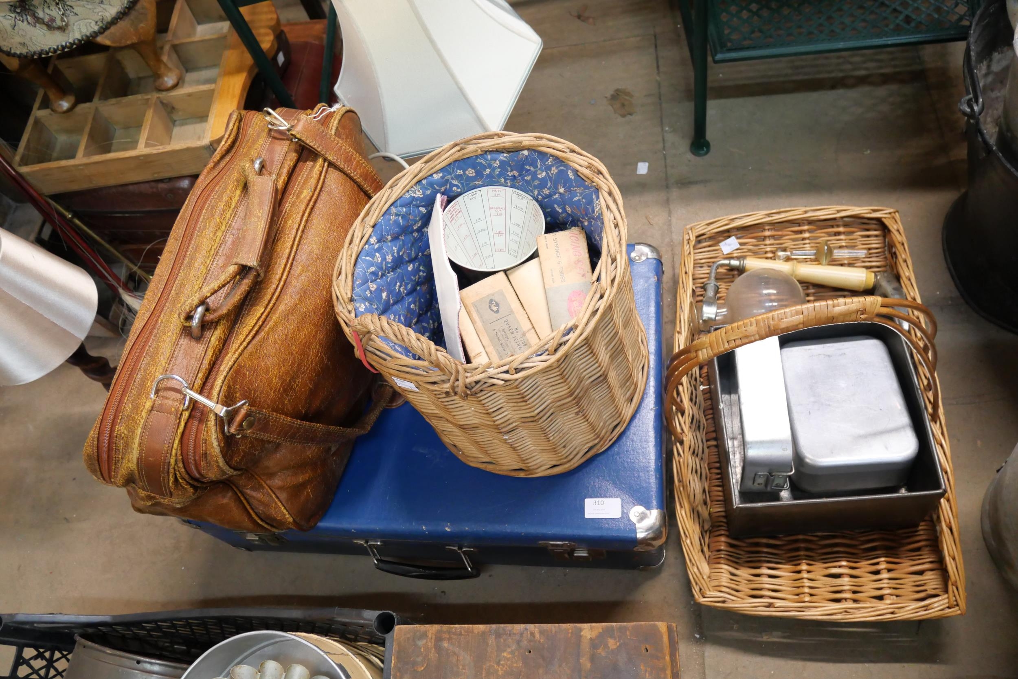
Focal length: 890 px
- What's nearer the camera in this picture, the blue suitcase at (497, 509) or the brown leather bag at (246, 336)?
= brown leather bag
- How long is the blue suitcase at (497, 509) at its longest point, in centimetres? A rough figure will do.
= 62
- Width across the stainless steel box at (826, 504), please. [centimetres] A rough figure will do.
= 27
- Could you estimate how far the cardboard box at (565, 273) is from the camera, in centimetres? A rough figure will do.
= 105
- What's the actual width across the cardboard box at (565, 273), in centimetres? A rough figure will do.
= 6
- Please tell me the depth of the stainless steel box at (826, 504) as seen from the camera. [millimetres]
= 1085
